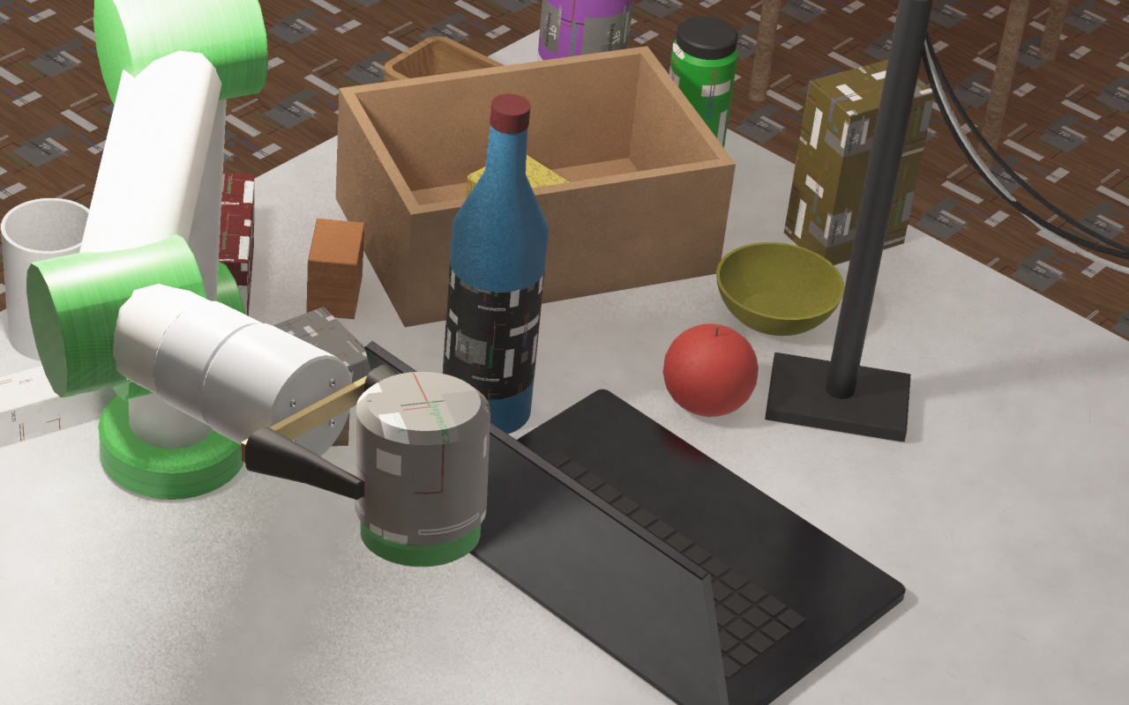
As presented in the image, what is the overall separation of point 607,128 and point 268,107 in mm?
1615

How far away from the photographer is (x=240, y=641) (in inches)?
73.44

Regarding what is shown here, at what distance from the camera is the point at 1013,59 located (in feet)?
12.472

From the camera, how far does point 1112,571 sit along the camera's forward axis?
2.006m

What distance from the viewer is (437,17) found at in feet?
13.616

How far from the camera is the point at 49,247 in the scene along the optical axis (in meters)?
2.116

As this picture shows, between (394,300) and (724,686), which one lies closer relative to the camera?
(724,686)

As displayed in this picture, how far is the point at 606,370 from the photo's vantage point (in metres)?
2.153

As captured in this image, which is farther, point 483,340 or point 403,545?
point 483,340

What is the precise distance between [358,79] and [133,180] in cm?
235.3

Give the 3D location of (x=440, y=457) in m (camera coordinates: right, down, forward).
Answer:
(-0.071, 0.061, 1.448)

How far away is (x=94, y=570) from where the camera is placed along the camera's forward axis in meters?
1.911

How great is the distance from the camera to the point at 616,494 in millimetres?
2009

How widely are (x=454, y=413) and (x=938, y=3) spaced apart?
3.017 metres

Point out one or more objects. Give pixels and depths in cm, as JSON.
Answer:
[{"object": "bottle", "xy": [498, 274], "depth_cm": 196.7}, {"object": "jar", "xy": [422, 468], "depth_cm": 145.0}]

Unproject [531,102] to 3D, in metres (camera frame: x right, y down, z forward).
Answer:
(-0.031, -0.231, 2.320)

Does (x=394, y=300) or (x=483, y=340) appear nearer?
(x=483, y=340)

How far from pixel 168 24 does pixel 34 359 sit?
490mm
